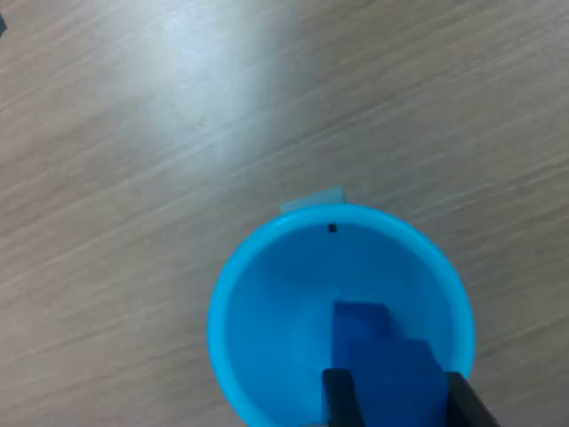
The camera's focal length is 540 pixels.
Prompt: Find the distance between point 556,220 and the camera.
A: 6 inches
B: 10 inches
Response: B

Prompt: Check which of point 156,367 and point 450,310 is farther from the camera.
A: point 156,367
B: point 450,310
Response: A

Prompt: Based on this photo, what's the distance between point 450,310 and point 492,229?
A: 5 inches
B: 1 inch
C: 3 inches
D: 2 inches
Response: C

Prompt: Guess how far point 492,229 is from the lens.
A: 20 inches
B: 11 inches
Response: B

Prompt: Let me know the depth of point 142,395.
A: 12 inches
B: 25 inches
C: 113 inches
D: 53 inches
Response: A

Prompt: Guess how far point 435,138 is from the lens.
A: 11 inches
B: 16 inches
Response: A

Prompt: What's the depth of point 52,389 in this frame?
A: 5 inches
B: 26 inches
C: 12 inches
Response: C

